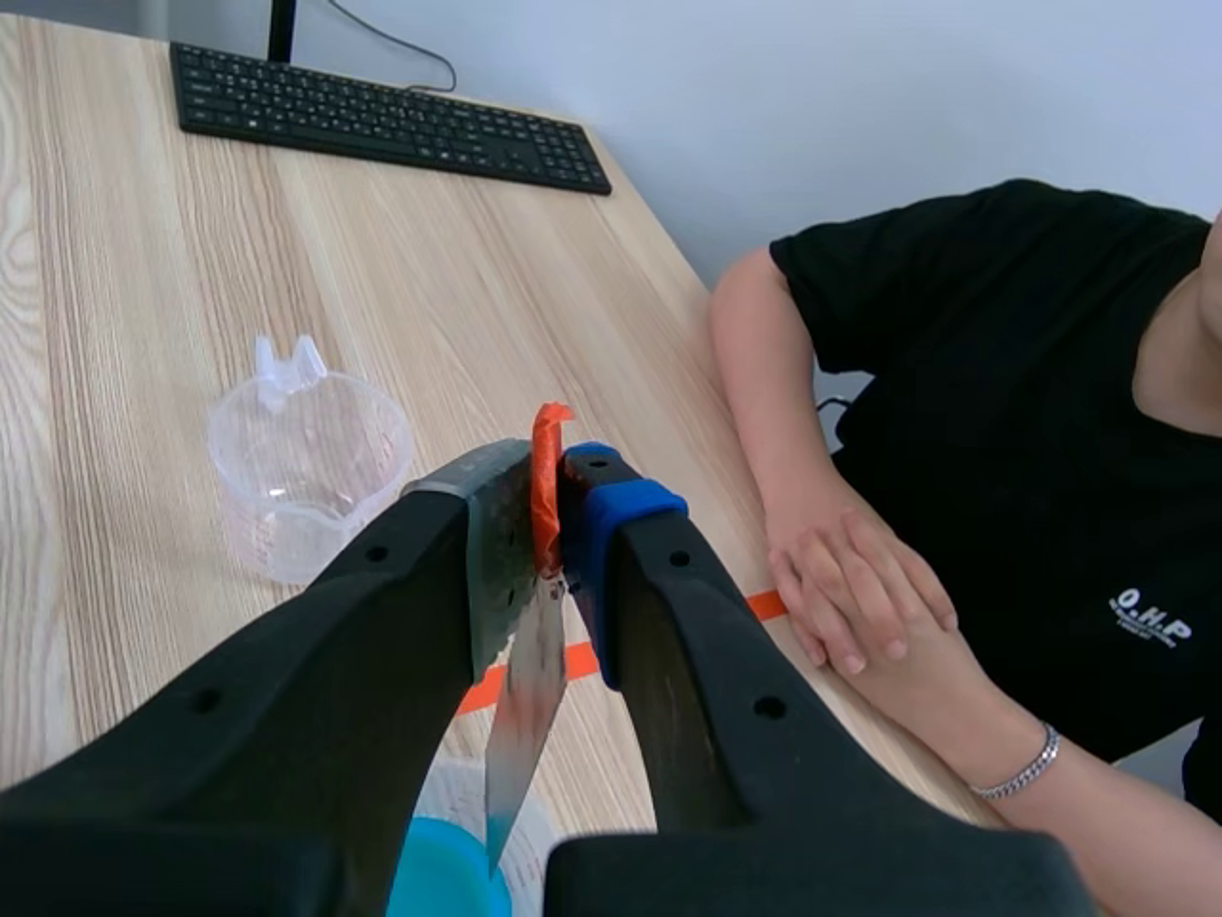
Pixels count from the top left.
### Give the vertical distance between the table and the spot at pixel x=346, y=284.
0.000 m

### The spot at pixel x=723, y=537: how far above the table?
0.000 m

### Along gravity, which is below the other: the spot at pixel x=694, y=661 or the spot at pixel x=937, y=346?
the spot at pixel x=937, y=346

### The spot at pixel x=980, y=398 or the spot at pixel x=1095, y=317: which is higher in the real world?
the spot at pixel x=1095, y=317

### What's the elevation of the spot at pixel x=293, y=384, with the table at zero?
0.072 m

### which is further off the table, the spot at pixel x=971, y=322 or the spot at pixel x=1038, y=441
the spot at pixel x=971, y=322

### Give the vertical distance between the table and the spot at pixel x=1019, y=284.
0.201 m

